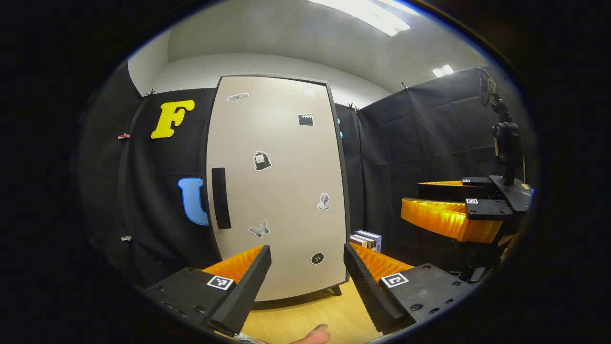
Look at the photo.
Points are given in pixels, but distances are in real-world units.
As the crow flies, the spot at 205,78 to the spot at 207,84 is 9.5 centimetres.
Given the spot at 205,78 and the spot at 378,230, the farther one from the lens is the spot at 378,230.
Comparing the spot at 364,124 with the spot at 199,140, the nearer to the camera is the spot at 199,140.
